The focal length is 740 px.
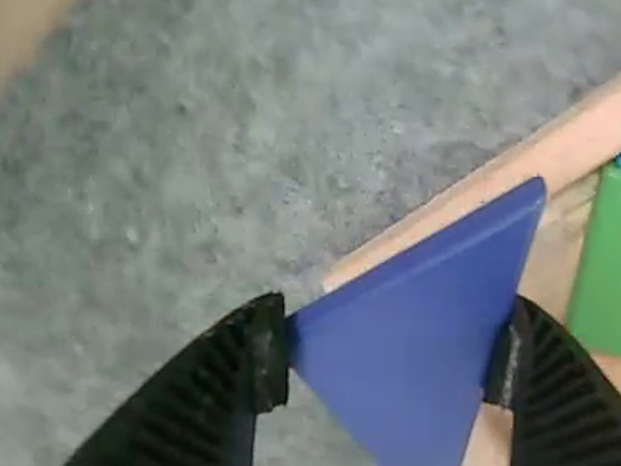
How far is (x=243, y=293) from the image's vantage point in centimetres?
17.3

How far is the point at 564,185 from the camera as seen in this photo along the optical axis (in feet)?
0.429

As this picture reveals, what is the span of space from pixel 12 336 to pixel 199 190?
0.069 m

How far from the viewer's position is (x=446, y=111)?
0.466 feet

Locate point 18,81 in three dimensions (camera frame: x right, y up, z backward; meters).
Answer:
(-0.062, 0.033, -0.169)

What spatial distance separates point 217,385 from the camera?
107mm

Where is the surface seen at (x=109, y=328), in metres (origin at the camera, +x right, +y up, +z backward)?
(-0.048, -0.023, -0.188)

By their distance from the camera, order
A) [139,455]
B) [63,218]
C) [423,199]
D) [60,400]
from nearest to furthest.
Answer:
[139,455] < [423,199] < [63,218] < [60,400]

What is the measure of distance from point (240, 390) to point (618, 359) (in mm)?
77

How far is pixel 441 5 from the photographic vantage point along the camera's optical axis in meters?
0.135

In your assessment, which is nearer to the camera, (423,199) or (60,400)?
(423,199)

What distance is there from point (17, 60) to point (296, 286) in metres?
0.077

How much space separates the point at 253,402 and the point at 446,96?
68mm

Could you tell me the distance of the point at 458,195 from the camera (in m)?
0.139

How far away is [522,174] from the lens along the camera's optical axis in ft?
0.434

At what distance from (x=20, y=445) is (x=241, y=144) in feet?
0.372

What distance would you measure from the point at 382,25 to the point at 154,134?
0.056 meters

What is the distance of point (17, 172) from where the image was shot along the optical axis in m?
0.178

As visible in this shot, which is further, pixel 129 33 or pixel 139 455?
pixel 129 33

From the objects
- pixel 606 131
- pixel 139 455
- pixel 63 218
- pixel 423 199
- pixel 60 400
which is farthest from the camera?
pixel 60 400

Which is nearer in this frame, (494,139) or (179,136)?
(494,139)

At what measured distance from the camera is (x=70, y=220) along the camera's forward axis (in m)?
0.179

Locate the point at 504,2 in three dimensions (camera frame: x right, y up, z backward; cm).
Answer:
(3.5, 4.2, -13.1)
